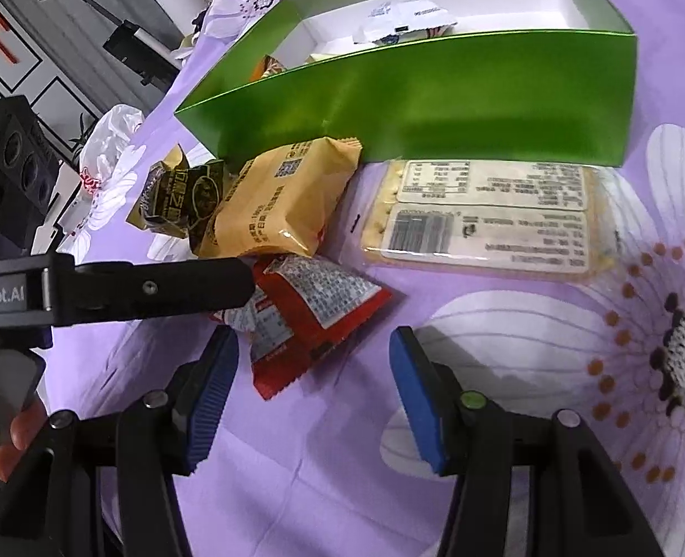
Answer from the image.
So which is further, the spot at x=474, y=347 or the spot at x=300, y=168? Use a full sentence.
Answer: Depth comparison of the spot at x=474, y=347 and the spot at x=300, y=168: the farther is the spot at x=300, y=168.
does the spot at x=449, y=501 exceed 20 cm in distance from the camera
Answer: no
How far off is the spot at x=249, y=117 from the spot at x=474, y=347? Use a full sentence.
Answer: The actual distance between the spot at x=474, y=347 and the spot at x=249, y=117 is close to 16.6 cm.
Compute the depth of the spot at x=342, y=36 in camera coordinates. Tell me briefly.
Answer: The depth of the spot at x=342, y=36 is 28.5 cm.
